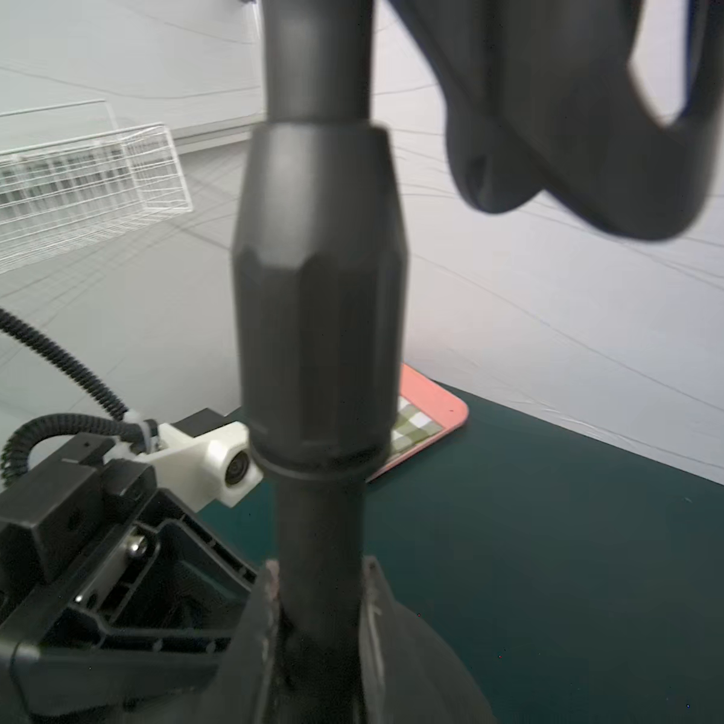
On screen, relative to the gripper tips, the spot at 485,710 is lower.
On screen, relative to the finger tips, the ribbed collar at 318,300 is higher.
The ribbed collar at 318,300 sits 0.071 m from the gripper's fingertips.
